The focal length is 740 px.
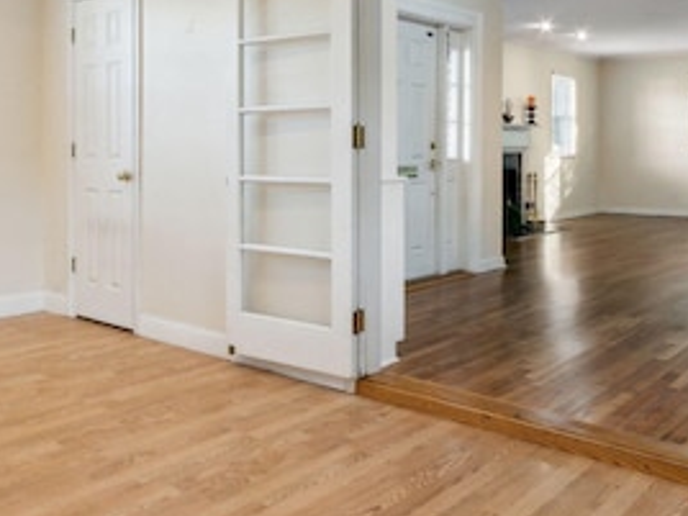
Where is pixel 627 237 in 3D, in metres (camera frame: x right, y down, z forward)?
(3.46, -0.34, 9.99)

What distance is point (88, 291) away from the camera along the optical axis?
15.9 feet

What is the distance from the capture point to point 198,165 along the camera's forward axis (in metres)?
4.15

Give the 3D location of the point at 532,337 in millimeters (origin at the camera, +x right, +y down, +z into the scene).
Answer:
(1066, 431, 4695)

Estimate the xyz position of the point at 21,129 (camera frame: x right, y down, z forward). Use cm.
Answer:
(-230, -91, 490)

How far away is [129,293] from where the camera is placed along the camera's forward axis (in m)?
4.57

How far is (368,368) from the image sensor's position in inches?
147

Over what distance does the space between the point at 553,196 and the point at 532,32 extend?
2.77 metres

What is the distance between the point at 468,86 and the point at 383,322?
12.0 ft

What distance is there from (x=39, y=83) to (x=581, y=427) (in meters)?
4.04

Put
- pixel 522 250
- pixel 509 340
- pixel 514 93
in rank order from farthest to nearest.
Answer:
pixel 514 93, pixel 522 250, pixel 509 340

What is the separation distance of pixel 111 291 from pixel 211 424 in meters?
1.86

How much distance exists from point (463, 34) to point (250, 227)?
3.77 m

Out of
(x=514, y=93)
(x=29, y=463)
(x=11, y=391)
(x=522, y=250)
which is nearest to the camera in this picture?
(x=29, y=463)

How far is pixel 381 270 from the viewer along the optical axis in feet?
12.6

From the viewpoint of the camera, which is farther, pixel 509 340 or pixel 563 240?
pixel 563 240

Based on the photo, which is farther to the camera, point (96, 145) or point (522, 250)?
point (522, 250)

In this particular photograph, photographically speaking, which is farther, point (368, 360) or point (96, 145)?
point (96, 145)

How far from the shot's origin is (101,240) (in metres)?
4.70

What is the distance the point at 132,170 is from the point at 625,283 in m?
4.31

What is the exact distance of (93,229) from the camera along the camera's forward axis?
474 cm

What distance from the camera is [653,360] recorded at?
4.30 meters

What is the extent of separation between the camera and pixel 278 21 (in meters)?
3.74
